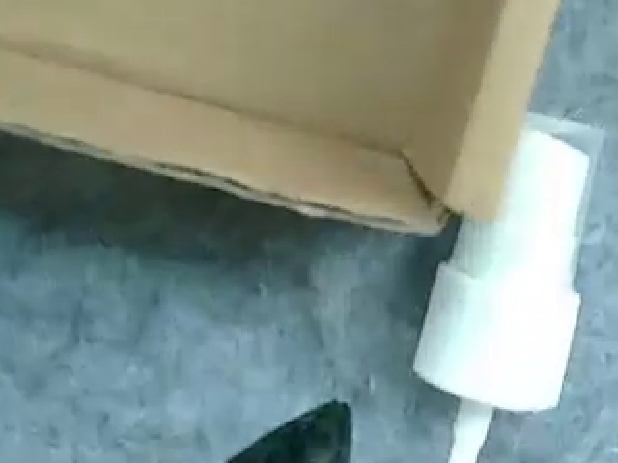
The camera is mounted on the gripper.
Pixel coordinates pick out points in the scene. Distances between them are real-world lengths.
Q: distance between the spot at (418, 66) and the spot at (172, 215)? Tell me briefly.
That's roughly 4.5 centimeters.
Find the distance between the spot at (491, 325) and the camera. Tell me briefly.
That's 12.0 centimeters.
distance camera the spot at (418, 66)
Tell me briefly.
It's 13.2 centimeters away.
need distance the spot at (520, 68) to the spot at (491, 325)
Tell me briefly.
4.2 centimeters
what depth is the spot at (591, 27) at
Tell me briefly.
Maybe 12.9 centimeters.
